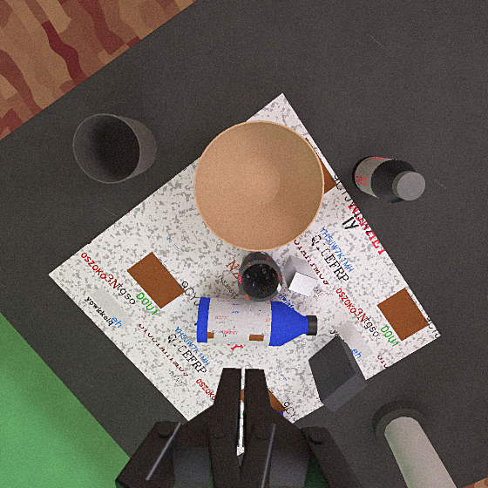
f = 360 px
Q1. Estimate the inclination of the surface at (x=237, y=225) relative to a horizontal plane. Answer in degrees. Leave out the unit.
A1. 54

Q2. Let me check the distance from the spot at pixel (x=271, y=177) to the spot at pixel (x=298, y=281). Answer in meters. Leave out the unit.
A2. 0.148

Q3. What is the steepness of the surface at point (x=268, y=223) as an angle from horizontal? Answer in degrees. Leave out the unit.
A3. 50

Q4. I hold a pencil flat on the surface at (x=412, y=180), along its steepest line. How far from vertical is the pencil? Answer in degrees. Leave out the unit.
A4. 90

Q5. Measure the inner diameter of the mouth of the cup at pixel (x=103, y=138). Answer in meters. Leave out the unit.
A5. 0.075

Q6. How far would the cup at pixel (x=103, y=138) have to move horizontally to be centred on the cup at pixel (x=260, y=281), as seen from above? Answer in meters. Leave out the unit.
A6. 0.248

